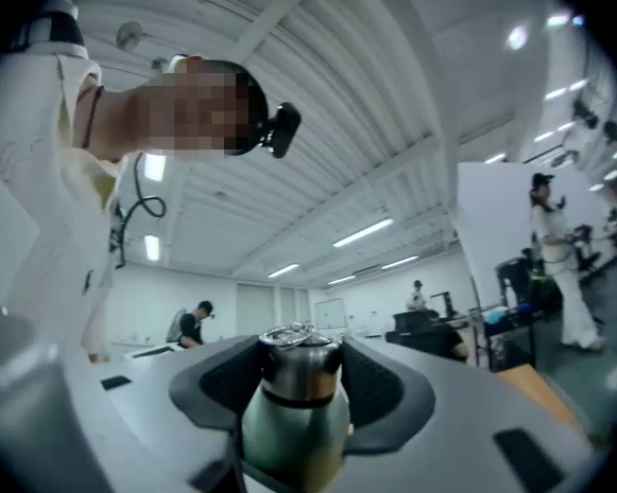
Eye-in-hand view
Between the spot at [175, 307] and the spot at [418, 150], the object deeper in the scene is the spot at [175, 307].
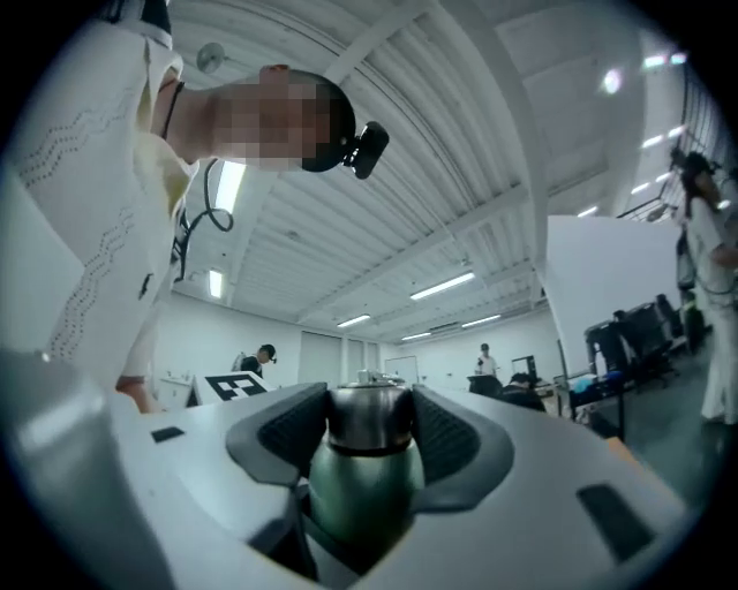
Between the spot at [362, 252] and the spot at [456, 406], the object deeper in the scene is the spot at [362, 252].
